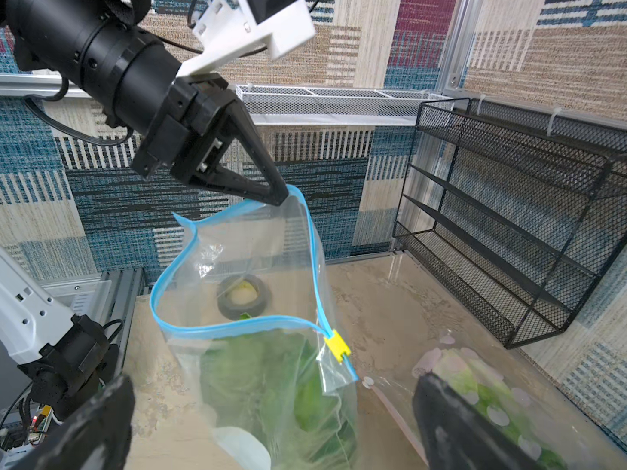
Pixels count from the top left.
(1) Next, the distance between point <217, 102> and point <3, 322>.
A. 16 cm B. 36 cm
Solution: B. 36 cm
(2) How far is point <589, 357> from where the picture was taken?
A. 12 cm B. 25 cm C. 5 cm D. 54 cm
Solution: D. 54 cm
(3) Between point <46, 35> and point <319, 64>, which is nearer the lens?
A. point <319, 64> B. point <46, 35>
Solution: B. point <46, 35>
